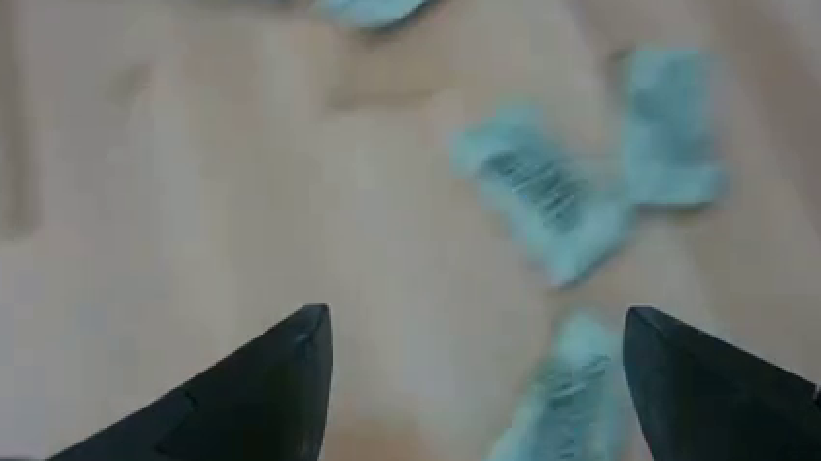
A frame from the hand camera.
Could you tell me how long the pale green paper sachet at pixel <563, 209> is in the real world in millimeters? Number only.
54
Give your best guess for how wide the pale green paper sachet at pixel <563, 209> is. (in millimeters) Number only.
28
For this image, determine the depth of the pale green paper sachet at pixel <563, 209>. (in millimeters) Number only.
184
